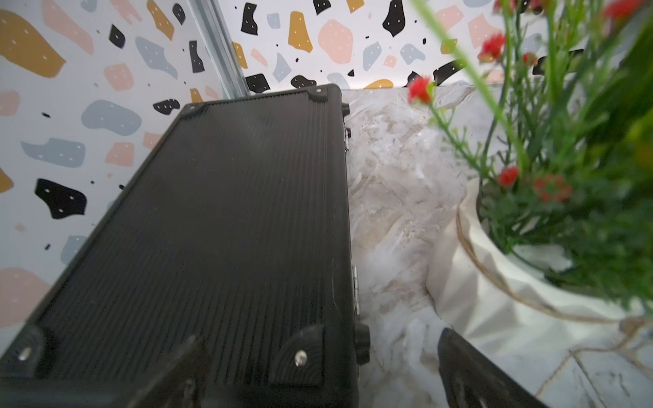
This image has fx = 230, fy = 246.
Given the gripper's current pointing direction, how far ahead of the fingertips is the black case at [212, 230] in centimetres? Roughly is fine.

roughly 8 centimetres

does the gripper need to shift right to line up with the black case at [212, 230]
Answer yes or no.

no

